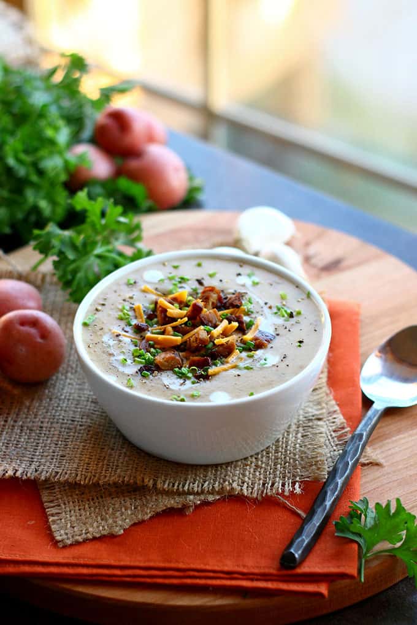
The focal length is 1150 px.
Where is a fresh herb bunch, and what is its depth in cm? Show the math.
Pixel: (90, 244)
Edge pixels: (34, 269), (133, 217)
Apparent span = √((133 - 34)² + (269 - 217)²) = 112 px
Actual span ≈ 6.7 cm
Depth = focal length × actual span / apparent span = 1150 × 6.7 / 112 = 68.8 cm
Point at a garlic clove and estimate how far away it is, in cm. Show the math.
Pixel: (262, 228)
Edge pixels: (235, 234), (293, 222)
Apparent span = √((293 - 235)² + (234 - 222)²) = 59 px
Actual span ≈ 3.8 cm
Depth = focal length × actual span / apparent span = 1150 × 3.8 / 59 = 74.1 cm
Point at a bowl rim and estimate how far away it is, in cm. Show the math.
Pixel: (202, 255)
Edge pixels: (74, 322), (329, 320)
Apparent span = √((329 - 74)² + (322 - 320)²) = 255 px
Actual span ≈ 13.5 cm
Depth = focal length × actual span / apparent span = 1150 × 13.5 / 255 = 60.9 cm
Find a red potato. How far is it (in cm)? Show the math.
Pixel: (159, 174)
Edge pixels: (136, 156), (184, 196)
Apparent span = √((184 - 136)² + (196 - 156)²) = 62 px
Actual span ≈ 4.5 cm
Depth = focal length × actual span / apparent span = 1150 × 4.5 / 62 = 83.5 cm
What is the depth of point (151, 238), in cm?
76.1
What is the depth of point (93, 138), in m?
0.858
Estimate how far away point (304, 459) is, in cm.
57.0
